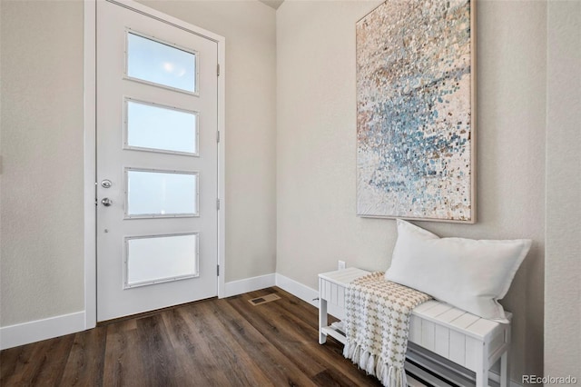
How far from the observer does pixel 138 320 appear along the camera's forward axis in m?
2.04

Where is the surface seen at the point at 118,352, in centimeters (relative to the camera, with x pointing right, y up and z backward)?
(-106, -98, -162)

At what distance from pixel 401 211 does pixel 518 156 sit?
615mm

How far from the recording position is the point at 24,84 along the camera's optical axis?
1.72 m

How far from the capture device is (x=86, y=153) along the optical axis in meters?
1.91

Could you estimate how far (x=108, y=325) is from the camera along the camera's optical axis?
1.95 metres

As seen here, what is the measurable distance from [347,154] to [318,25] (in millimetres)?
1229

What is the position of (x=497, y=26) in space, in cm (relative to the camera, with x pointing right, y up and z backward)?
(98, 79, -125)

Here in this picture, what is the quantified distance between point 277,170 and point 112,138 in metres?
1.50

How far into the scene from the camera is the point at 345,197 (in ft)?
6.68

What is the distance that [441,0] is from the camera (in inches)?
55.8

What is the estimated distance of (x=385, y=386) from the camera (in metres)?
1.25

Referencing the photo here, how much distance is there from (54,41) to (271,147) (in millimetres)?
1845

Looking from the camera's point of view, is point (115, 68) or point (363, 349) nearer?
point (363, 349)

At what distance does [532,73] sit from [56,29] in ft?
9.25

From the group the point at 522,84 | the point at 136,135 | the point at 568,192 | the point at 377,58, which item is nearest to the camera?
the point at 568,192

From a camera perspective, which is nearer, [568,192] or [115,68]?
[568,192]

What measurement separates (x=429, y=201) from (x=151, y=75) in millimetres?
2303

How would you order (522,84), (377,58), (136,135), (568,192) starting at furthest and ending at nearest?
(136,135), (377,58), (522,84), (568,192)

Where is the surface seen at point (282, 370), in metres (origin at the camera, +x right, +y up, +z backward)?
(-0.04, -0.98, -1.46)

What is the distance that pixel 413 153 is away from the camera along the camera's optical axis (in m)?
1.54

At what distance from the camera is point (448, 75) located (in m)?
1.38

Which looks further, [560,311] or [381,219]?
[381,219]
